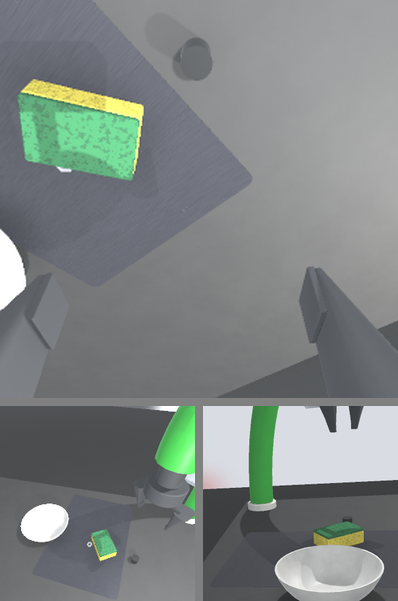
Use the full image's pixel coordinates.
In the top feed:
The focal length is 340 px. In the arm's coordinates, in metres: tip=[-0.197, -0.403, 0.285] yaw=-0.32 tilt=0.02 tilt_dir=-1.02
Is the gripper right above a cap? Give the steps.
Cap: pixel (196, 59)
Spot straight below the gripper: (190, 64)
Offset right in the picture ≈ 0.005 m
Offset up in the picture ≈ 0.003 m
Picture right, in the arm's axes = (cos(yaw), sin(yaw)) = (cos(-0.32), sin(-0.32)) = (0.949, -0.315)
Picture up, in the arm's axes = (-sin(yaw), cos(yaw)) = (0.315, 0.949)
Move = offset right × picture right + offset up × picture up = 0.005 × (0.949, -0.315) + 0.003 × (0.315, 0.949) = (0.006, 0.001) m
New position = tip + move = (-0.197, -0.403) + (0.006, 0.001) = (-0.191, -0.402) m
Distance to move = √(0.006² + 0.001²) = 0.006 m
Lined up (within 0.02 m)? 0.006 < 0.02, so yes
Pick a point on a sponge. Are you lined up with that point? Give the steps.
Sponge: pixel (80, 130)
Spot straight below the gripper: (190, 64)
Offset right in the picture ≈ -0.095 m
Offset up in the picture ≈ -0.046 m
Picture right, in the arm's axes = (cos(yaw), sin(yaw)) = (cos(-0.32), sin(-0.32)) = (0.949, -0.315)
Picture up, in the arm's axes = (-sin(yaw), cos(yaw)) = (0.315, 0.949)
Move = offset right × picture right + offset up × picture up = -0.095 × (0.949, -0.315) + (-0.046) × (0.315, 0.949) = (-0.105, -0.014) m
New position = tip + move = (-0.197, -0.403) + (-0.105, -0.014) = (-0.302, -0.417) m
Distance to move = √((-0.105)² + (-0.014)²) = 0.106 m
Lined up (within 0.02 m)? 0.106 ≥ 0.02, so no
